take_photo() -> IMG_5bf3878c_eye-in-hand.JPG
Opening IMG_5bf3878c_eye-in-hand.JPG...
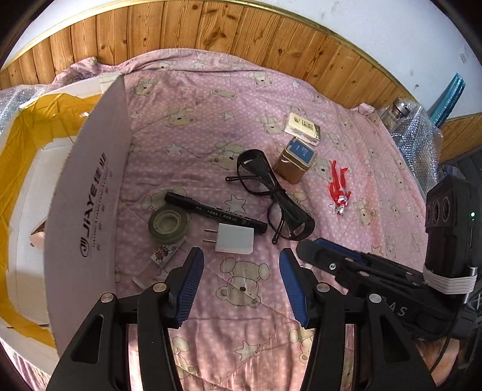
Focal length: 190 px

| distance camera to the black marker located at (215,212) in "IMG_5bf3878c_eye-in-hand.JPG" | 225 mm |
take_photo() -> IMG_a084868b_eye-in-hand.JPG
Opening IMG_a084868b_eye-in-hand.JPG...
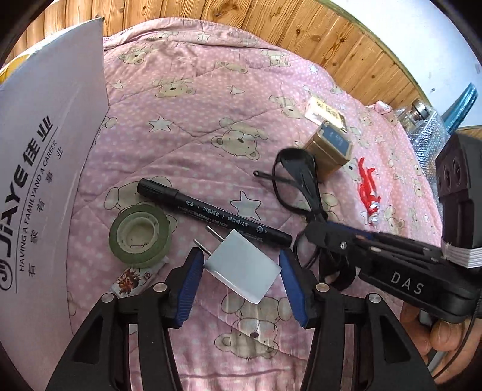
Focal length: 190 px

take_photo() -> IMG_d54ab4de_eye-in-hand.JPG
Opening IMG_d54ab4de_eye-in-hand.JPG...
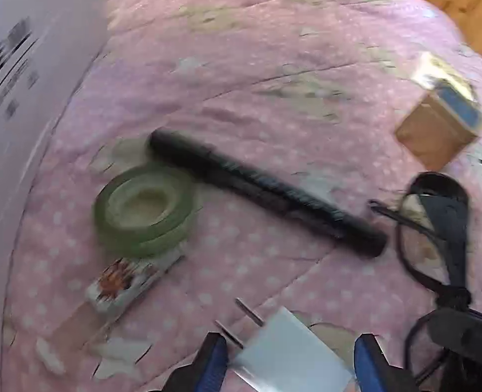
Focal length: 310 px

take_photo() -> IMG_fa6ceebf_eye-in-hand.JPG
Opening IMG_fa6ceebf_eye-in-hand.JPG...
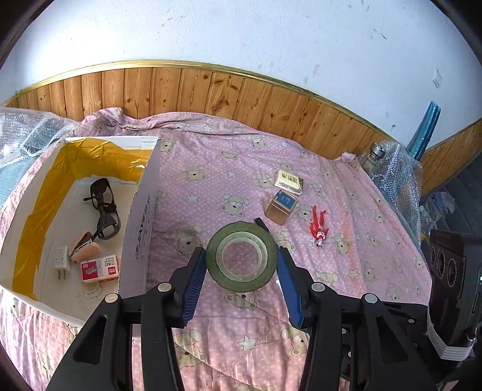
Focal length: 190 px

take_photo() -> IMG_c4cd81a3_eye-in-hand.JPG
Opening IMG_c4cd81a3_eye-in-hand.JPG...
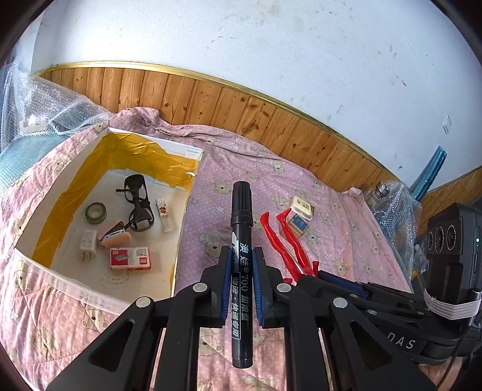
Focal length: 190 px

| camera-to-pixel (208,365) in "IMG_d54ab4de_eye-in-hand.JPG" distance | 90 mm |
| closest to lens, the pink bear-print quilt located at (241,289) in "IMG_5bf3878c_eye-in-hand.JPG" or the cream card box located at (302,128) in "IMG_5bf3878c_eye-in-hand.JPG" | the pink bear-print quilt |
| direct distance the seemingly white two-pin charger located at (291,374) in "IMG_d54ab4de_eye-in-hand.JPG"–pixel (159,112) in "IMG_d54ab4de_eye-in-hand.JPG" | 157 mm |
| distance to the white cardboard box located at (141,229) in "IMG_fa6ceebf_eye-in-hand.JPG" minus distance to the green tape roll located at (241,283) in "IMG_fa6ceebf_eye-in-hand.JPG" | 108 mm |
